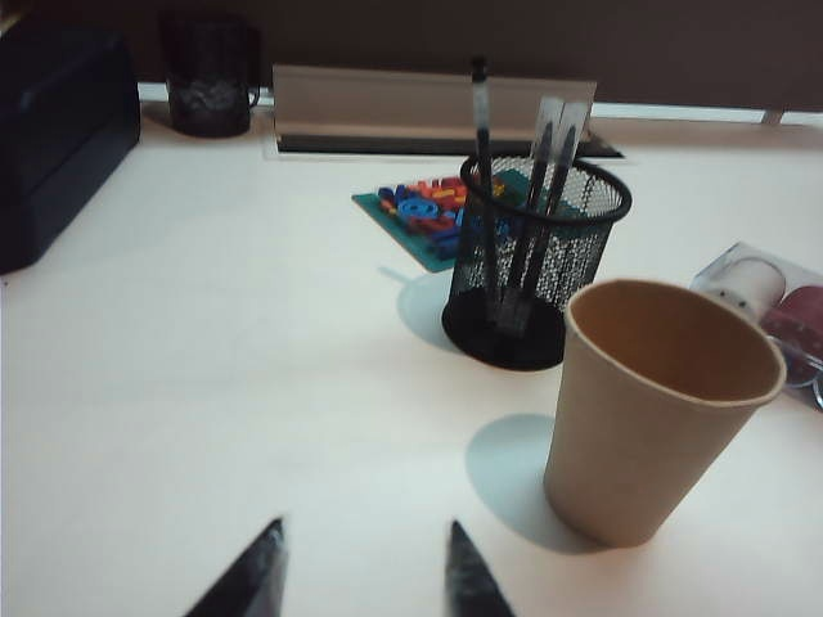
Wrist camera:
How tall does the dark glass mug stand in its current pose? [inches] Around 3.9 in.
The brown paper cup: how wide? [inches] Around 2.6 in.
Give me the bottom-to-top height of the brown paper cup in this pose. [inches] Around 3.7 in.
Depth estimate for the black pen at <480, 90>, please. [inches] Around 12.1 in.
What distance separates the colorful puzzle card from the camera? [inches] Around 17.8 in.
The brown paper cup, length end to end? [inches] Around 4.2 in.
